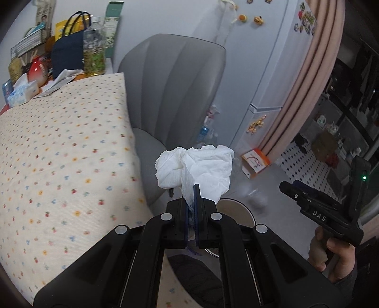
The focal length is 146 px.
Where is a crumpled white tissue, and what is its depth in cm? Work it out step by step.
Position in the image: (196, 168)
Edge pixels: (157, 181), (230, 174)
Span in the image = sqrt((230 - 157)^2 + (181 - 174)^2) = 73 px
Actual span: about 7.2 cm
Distance = focal length * actual span / span in the image = 146 * 7.2 / 73 = 14.4 cm
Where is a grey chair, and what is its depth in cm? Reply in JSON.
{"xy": [175, 90], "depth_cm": 50.6}
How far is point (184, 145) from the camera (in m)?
0.485
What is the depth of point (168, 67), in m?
0.507
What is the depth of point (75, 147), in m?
0.186
